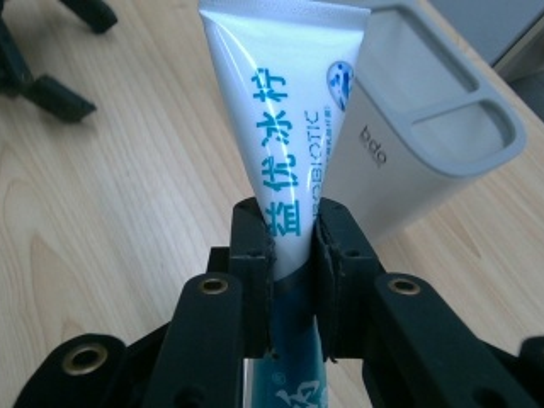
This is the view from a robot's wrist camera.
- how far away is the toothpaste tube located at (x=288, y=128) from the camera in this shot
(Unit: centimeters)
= 8.7
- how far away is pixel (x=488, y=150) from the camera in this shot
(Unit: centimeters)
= 20.3
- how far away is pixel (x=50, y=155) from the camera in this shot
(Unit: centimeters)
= 24.4
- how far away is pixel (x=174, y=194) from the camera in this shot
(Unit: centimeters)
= 25.5
